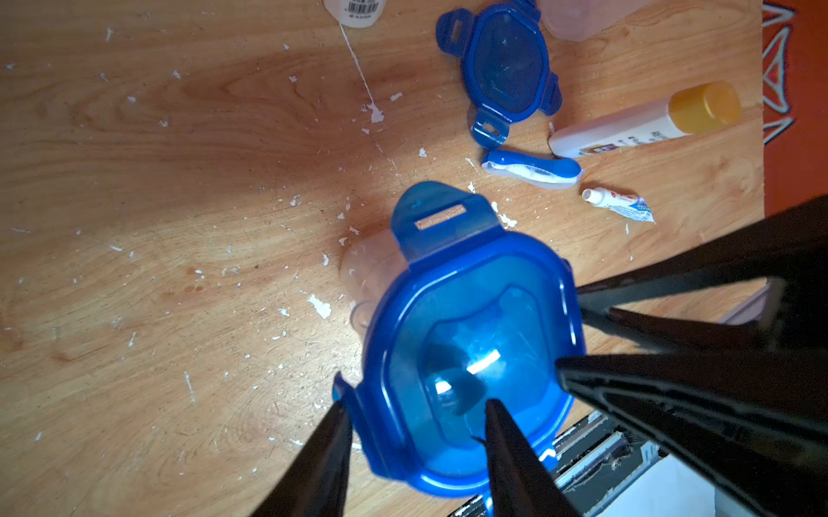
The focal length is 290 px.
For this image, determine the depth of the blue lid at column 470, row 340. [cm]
10 cm
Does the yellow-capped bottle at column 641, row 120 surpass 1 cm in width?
Yep
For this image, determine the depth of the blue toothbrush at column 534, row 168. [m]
0.25 m
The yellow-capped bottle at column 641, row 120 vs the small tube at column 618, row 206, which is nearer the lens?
The yellow-capped bottle
